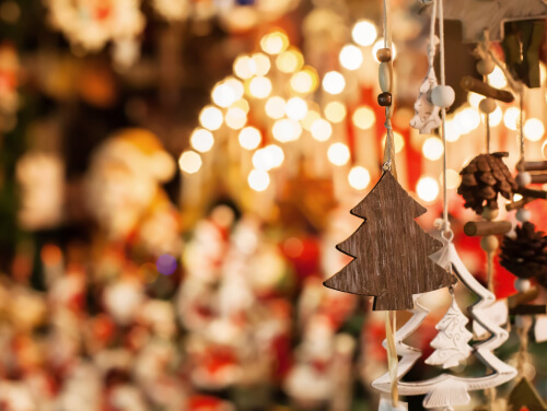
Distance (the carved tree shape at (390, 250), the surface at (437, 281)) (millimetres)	35
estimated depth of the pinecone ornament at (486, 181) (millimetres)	680
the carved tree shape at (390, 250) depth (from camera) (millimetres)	625
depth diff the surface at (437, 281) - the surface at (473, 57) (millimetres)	-107
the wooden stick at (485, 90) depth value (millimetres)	700
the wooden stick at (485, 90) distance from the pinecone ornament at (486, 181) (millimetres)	69
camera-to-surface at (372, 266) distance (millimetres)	622
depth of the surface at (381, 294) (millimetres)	619
